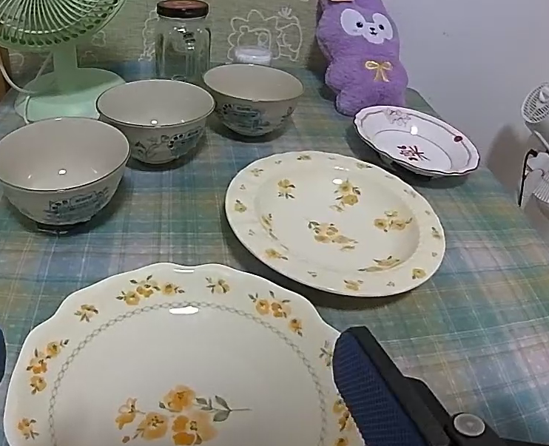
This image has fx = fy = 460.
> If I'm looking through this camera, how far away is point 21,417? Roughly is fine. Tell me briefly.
About 21 cm from the camera.
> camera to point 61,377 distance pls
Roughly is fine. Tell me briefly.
Depth: 25 cm.
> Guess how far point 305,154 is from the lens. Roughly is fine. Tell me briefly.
48 cm.
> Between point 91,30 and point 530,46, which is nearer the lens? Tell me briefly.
Going with point 91,30.
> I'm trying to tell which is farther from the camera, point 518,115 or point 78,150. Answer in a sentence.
I'd go with point 518,115.
